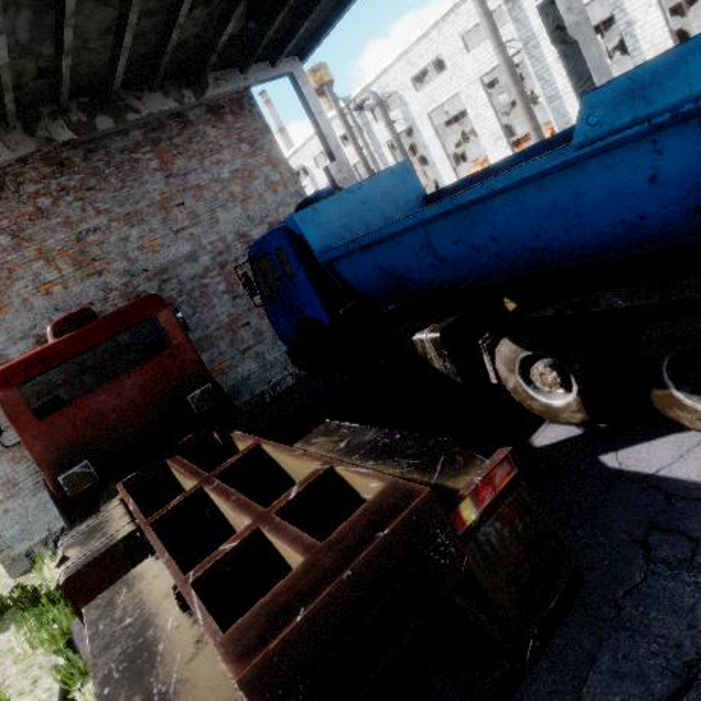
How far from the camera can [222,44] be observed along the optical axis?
10115mm

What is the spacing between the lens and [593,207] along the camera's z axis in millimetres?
4506

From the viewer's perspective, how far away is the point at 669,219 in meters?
4.33

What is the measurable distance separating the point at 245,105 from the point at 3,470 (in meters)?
10.7

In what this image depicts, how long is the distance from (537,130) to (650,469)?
1036 inches

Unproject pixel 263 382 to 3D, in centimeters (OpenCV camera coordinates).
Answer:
(-237, 78, 1287)

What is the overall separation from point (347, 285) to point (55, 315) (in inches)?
271

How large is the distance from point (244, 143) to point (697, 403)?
11834 millimetres

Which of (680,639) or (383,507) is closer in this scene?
(383,507)

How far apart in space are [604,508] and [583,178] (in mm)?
2902

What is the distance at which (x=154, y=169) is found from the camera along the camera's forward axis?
37.6 feet

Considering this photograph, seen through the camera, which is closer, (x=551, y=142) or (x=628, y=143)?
(x=628, y=143)

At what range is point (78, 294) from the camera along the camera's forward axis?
10459mm

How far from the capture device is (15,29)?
7.00 metres

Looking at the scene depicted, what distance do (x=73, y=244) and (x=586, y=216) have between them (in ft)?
34.0

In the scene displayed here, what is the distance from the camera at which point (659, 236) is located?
4659 millimetres

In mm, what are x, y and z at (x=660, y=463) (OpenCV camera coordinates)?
(2792, 988, 4839)

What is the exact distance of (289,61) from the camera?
12.8 metres

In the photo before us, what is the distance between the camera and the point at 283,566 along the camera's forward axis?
3572 mm

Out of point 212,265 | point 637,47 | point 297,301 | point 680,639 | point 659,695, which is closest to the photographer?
point 659,695

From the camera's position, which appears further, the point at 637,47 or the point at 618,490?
the point at 637,47

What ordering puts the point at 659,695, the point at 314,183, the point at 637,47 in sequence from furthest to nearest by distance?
the point at 314,183 > the point at 637,47 > the point at 659,695

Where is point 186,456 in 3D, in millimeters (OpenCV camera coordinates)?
(-2265, 1415, 6572)
